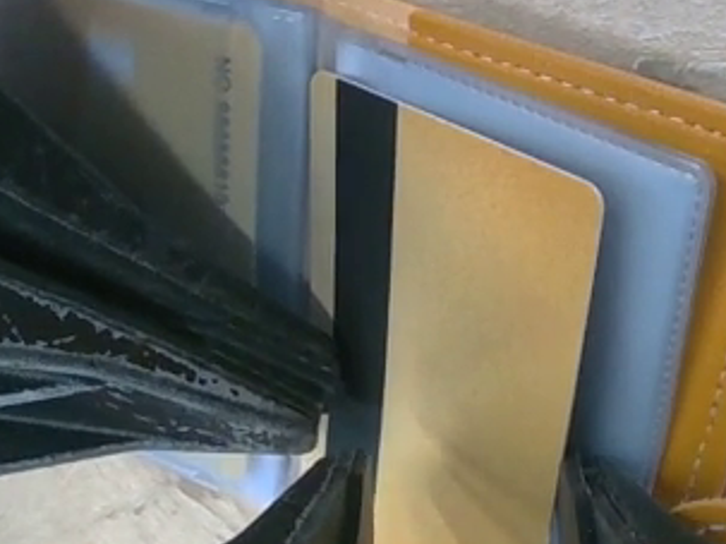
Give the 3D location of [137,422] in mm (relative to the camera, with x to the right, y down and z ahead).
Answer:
(-34, 23, 165)

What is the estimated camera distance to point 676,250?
129mm

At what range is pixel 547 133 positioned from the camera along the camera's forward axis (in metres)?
0.135

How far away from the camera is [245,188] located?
0.170m

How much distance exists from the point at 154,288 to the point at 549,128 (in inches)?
2.34

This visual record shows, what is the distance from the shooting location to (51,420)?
0.545 ft

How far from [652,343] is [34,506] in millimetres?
178

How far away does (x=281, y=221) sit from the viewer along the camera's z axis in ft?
0.553

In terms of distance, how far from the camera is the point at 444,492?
0.552 feet

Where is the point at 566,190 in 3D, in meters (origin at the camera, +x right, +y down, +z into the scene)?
(0.027, -0.011, 0.134)

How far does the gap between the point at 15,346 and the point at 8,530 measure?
0.512 ft

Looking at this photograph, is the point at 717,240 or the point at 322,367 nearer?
the point at 717,240

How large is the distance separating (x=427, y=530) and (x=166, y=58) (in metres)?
0.088

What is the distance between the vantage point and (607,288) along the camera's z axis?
13.7 cm

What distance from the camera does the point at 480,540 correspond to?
6.60 inches

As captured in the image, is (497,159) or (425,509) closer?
(497,159)

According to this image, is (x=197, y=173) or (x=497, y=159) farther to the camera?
(x=197, y=173)

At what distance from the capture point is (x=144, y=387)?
149 millimetres

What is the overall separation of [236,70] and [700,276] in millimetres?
77

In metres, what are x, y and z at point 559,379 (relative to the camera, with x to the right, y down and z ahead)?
(0.028, 0.015, 0.145)
